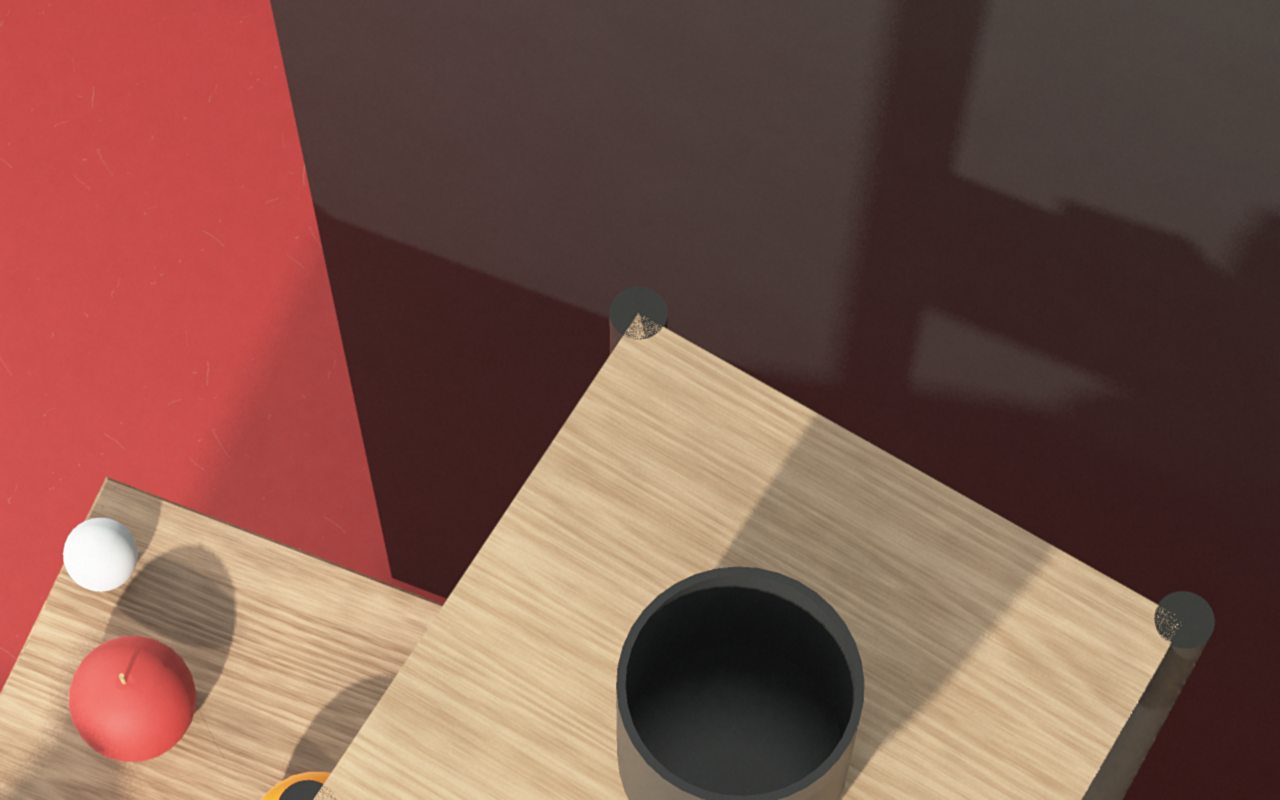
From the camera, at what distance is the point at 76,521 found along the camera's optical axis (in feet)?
9.083

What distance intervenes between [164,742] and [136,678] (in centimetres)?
3.9

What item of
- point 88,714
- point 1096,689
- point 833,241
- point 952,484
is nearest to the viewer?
point 1096,689

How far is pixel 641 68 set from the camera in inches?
67.82

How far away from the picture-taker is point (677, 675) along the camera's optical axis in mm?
1113

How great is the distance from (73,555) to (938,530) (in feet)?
2.428

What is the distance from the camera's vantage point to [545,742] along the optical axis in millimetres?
1109

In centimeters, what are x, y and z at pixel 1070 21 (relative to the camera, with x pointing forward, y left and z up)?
(151.2, -20.0, 17.6)

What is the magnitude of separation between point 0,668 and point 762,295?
103.8 centimetres

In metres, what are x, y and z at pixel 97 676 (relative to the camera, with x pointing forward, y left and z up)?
(1.702, 0.284, -0.145)

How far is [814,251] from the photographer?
1.845m

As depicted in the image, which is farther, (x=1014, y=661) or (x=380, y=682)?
(x=380, y=682)

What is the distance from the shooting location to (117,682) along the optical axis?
1.698 m

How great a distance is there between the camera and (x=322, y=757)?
174.7cm

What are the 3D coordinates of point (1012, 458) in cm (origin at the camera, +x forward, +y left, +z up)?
(200.4, -23.0, -3.6)

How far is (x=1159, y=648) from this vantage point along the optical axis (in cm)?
112.2

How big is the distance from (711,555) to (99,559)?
0.692 m

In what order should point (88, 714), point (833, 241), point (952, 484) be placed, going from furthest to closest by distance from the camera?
point (952, 484), point (833, 241), point (88, 714)

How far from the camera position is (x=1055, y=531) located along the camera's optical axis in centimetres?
208.5

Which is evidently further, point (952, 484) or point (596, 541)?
point (952, 484)

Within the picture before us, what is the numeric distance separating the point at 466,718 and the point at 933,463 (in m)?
0.982

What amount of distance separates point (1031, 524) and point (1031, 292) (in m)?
0.337
